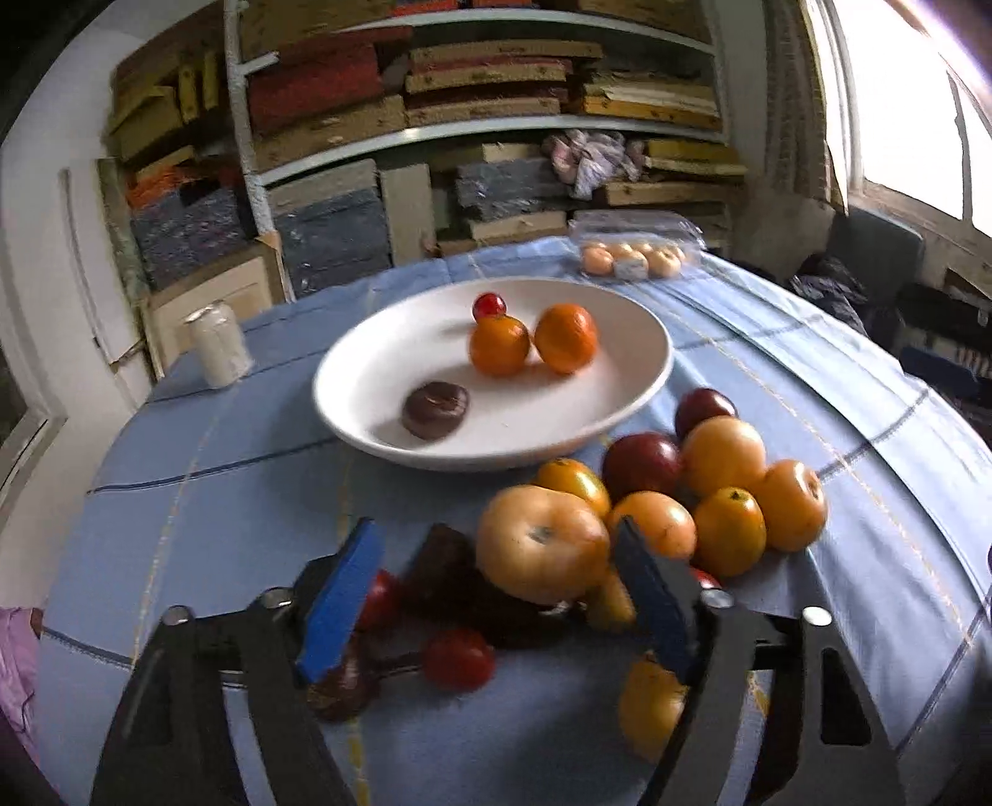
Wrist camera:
Jaw opening for the dark brown fruit at (x=436, y=410), in cm? Digits only.
3.8
depth check: the dark brown fruit at (x=436, y=410) vs the white can, which is farther
white can
Straight-line distance, the large yellow-orange fruit at (x=543, y=546) to the dark brown fruit at (x=436, y=410), in cm? Digits only.
12.2
